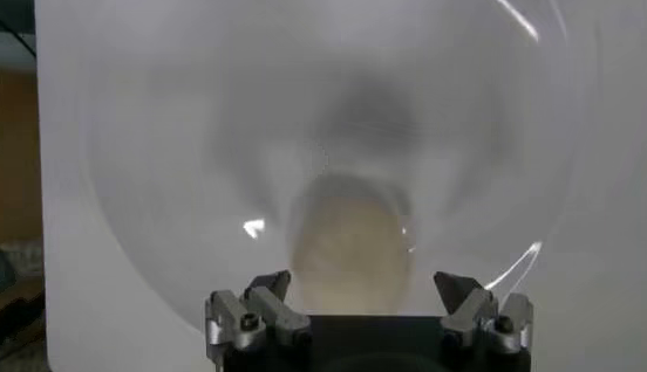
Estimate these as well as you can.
Say the depth of the spot at (183, 156). Measure in centimetres. Return JSON. -> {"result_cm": 26.3}
Is the distance from the camera to the spot at (339, 190) smaller than the distance from the camera to the spot at (424, 325)? Return JSON. -> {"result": false}
What's the straight distance from the spot at (481, 151) over to the spot at (292, 59) in centimetres? Return JSON. -> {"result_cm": 14.7}
the spot at (304, 9) further than 17 centimetres from cam
Return JSON. -> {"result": true}
Checking: how far is the spot at (292, 59) from my camera right now in centimetres? Return JSON. -> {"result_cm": 25.9}
What is the depth value of the spot at (481, 151) in centimetres? Return JSON. -> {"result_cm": 26.8}
